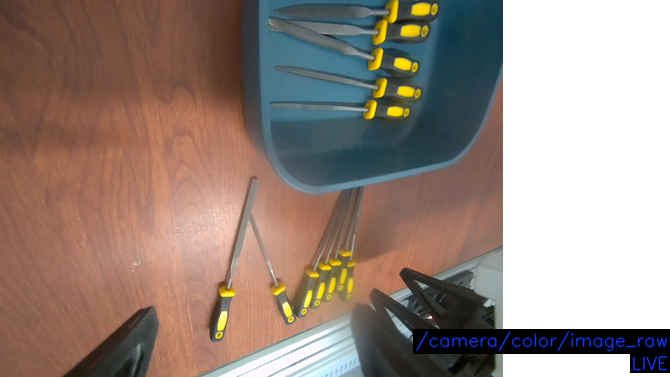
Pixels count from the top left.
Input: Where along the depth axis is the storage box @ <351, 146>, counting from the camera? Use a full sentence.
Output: In this image, the depth of the storage box @ <351, 146> is roughly 0.230 m.
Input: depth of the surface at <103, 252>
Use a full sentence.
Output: As far as I can tell, the surface at <103, 252> is 0.180 m from the camera.
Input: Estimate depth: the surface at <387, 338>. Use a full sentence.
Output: Along the camera's viewing axis, the surface at <387, 338> is 0.070 m out.
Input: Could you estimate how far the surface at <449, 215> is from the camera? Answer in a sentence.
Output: The distance between the camera and the surface at <449, 215> comes out to 0.367 m.
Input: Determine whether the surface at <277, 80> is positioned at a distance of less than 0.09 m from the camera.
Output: No.
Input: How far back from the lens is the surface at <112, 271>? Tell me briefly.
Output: The depth of the surface at <112, 271> is 0.187 m.
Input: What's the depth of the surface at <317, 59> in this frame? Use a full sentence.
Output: The picture puts the surface at <317, 59> at a depth of 0.195 m.
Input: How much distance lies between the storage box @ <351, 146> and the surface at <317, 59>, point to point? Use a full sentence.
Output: The distance separating the storage box @ <351, 146> and the surface at <317, 59> is roughly 0.091 m.
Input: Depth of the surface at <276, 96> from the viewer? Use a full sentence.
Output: The camera sees the surface at <276, 96> at a depth of 0.191 m.
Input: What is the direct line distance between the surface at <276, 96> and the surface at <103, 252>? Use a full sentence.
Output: In the real scene, the surface at <276, 96> and the surface at <103, 252> are separated by 0.194 m, point to point.
